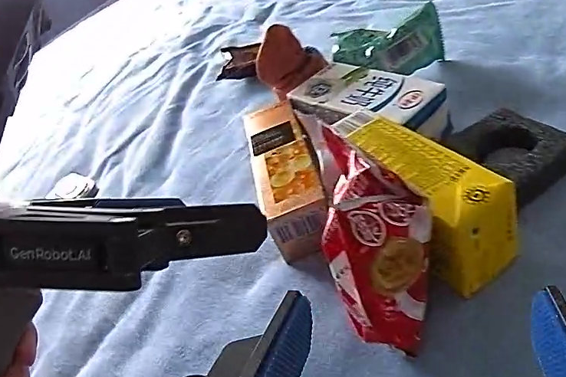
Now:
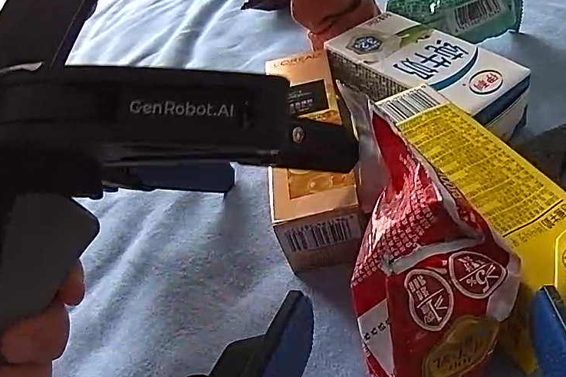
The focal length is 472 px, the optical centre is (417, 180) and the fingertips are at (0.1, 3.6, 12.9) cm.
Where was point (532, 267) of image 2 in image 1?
[439, 204]
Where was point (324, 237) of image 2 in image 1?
[304, 228]
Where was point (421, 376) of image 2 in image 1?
[372, 283]
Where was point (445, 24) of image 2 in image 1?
[380, 63]
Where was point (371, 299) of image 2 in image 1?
[336, 249]
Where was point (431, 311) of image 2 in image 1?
[369, 235]
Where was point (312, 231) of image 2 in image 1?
[295, 223]
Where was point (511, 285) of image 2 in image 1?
[424, 216]
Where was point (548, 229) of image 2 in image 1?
[452, 181]
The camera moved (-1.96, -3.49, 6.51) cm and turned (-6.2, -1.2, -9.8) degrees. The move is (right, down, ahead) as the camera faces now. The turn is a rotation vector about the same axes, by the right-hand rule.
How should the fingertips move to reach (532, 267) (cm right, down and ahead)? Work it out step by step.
Same point in image 1: (439, 204)
Lens distortion: small
With the camera's turn undone = (439, 204) rotated by (6.2, 1.2, 9.8) degrees = (449, 157)
Shift in y = 157 − 267 = -110 px
Pixels from centre = 157 − 180 = -23 px
Depth = (focal length × move down − pixels from centre × move ahead) ÷ shift = (472 × (-3.49) − (-23) × 6.51) ÷ (-110) = (-1647.28 − (-149.73)) ÷ (-110) = -1497.55 ÷ (-110) = 13.6 cm
Right of the camera = (x − centre x) × depth ÷ focal length = (532 − 417) × 13.6 ÷ 472 = 3.3 cm
Down from the camera = (y − centre y) × depth ÷ focal length = (267 − 180) × 13.6 ÷ 472 = 2.5 cm
Offset = (right, down, depth) − fingertips = (3.3, 2.5, 13.6) − (0.1, 3.6, 12.9) = (3.2, -1.1, 0.7) cm
Between the fingers? maybe
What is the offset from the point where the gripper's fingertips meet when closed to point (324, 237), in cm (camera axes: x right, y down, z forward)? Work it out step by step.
Same point in image 1: (304, 228)
Lens distortion: small
With the camera's turn undone = (304, 228) rotated by (6.2, 1.2, 9.8) degrees = (313, 158)
Shift in y = 158 − 237 = -79 px
Pixels from centre = 158 − 180 = -22 px
Depth = (focal length × move down − pixels from centre × move ahead) ÷ shift = (472 × (-3.49) − (-22) × 6.51) ÷ (-79) = (-1647.28 − (-143.22)) ÷ (-79) = -1504.06 ÷ (-79) = 19.0 cm
Right of the camera = (x − centre x) × depth ÷ focal length = (324 − 417) × 19.0 ÷ 472 = -3.7 cm
Down from the camera = (y − centre y) × depth ÷ focal length = (237 − 180) × 19.0 ÷ 472 = 2.3 cm
Offset = (right, down, depth) − fingertips = (-3.7, 2.3, 19.0) − (0.1, 3.6, 12.9) = (-3.8, -1.3, 6.1) cm
Between the fingers? no
